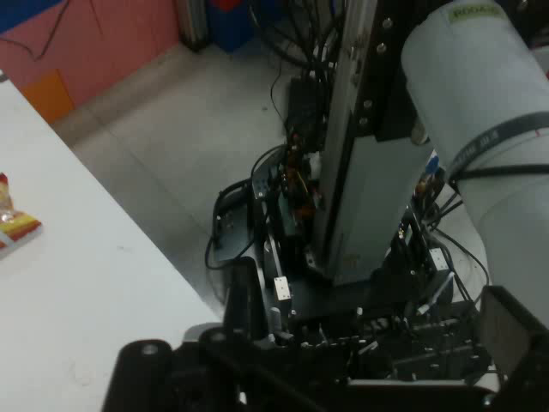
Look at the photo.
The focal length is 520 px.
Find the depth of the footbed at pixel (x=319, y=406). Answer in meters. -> I can't tell, because I don't see any footbed.
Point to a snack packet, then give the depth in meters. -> (x=13, y=225), 0.620 meters
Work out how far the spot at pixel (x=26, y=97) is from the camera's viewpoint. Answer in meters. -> 1.306 meters from the camera.
